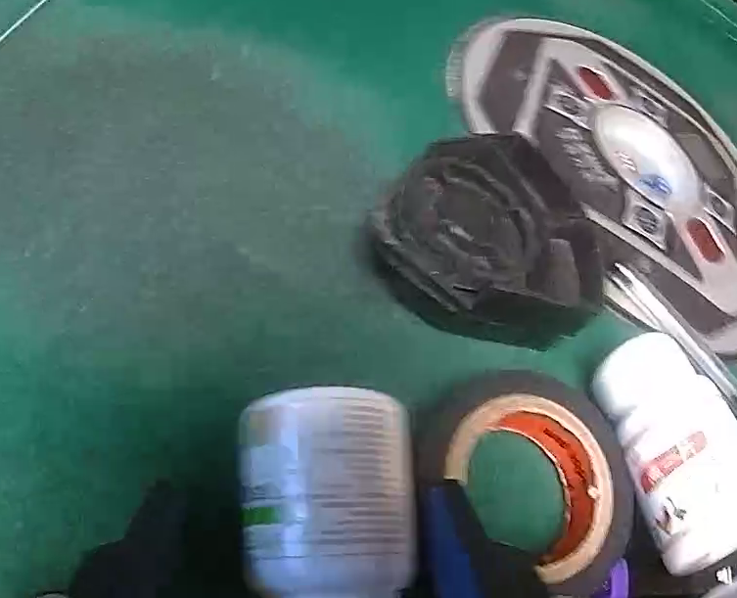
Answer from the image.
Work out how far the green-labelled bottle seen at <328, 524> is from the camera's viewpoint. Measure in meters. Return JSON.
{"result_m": 0.102}
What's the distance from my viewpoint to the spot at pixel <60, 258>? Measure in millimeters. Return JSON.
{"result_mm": 141}
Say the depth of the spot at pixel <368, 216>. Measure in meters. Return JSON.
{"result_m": 0.177}
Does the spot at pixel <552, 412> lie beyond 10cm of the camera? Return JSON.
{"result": true}
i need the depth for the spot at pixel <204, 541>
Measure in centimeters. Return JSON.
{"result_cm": 11.9}
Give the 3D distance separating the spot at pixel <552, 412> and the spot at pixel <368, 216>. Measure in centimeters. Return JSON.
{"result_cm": 7.7}
